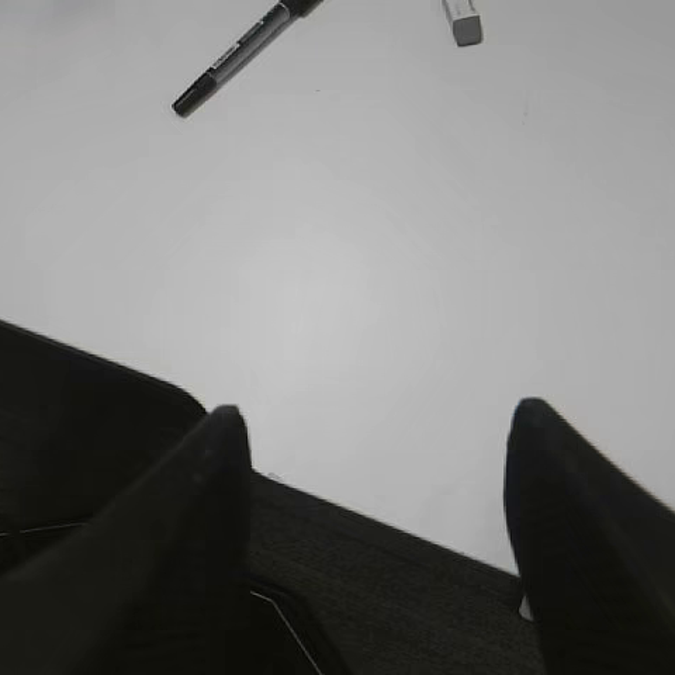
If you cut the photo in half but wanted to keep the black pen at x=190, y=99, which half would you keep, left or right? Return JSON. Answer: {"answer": "left"}
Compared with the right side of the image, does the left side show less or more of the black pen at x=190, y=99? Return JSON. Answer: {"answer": "more"}
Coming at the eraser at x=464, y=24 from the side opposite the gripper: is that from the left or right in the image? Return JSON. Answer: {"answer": "right"}
